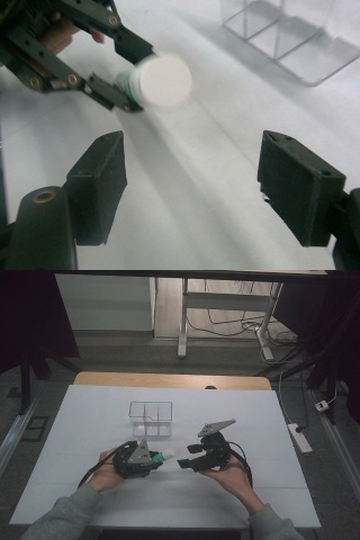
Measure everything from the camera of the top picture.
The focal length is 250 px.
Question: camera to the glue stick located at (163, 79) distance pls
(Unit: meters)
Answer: 0.121 m, roughly.

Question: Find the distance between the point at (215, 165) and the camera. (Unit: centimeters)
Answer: About 19.3 cm from the camera.

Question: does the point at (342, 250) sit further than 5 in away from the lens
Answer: No

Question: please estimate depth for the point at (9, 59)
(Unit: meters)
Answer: 0.142 m, roughly.

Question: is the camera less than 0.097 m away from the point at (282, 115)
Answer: No

